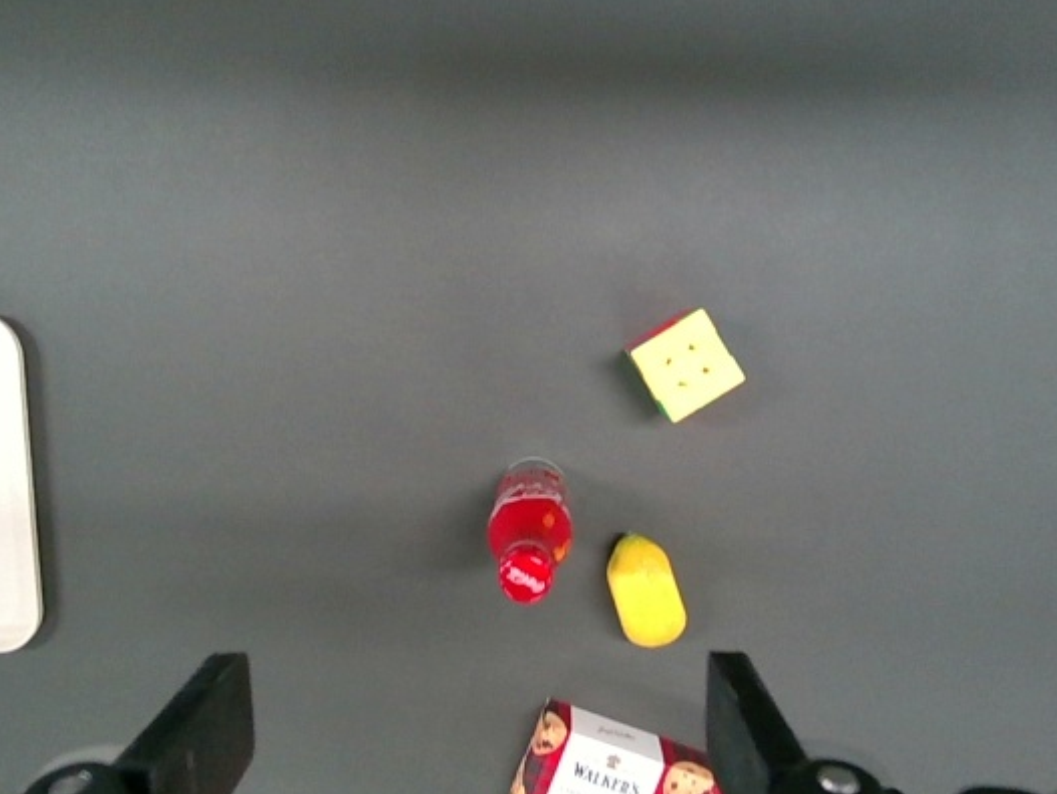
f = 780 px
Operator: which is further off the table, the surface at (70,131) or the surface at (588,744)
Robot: surface at (588,744)
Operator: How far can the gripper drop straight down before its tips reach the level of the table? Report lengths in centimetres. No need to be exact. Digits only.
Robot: 42
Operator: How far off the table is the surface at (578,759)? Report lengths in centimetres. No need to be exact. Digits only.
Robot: 4
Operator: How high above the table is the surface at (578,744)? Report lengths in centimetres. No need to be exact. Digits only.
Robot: 3
